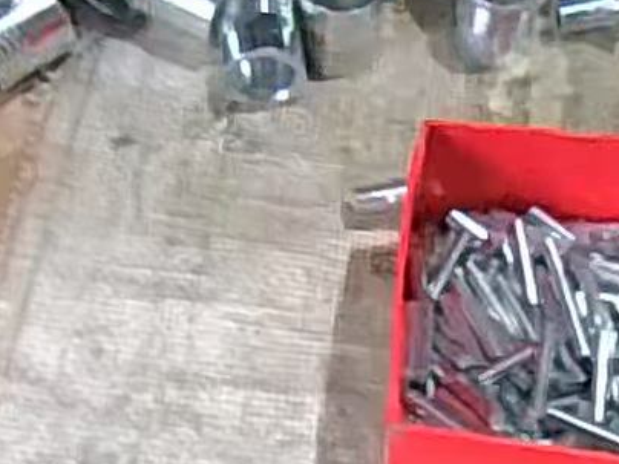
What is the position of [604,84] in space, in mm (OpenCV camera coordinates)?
(109, -55, 406)

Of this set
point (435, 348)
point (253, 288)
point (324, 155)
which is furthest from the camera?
point (324, 155)

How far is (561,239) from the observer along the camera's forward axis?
0.333m

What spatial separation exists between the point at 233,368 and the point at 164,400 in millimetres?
23

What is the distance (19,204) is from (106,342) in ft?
0.205

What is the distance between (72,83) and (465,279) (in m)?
0.166

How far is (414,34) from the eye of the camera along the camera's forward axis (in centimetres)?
42.0

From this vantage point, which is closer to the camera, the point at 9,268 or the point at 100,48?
the point at 9,268

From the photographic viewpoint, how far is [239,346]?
34.1 centimetres

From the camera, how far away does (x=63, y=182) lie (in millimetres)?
378

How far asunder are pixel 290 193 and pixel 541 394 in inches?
4.63

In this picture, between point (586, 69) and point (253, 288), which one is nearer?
point (253, 288)

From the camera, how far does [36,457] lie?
1.035 feet

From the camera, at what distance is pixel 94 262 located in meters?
0.358

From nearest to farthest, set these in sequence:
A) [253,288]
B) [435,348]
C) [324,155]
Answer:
[435,348] < [253,288] < [324,155]

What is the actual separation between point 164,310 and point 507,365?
110 millimetres

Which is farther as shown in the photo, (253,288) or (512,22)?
(512,22)

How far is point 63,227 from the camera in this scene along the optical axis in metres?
0.367

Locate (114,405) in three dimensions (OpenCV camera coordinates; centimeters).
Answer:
(-5.9, 5.2, 33.1)

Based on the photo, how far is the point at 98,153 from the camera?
384 mm

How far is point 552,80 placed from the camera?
40.6 cm

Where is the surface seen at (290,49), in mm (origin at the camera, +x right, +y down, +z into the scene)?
(-7, -64, 390)

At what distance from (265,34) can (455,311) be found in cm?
12.6
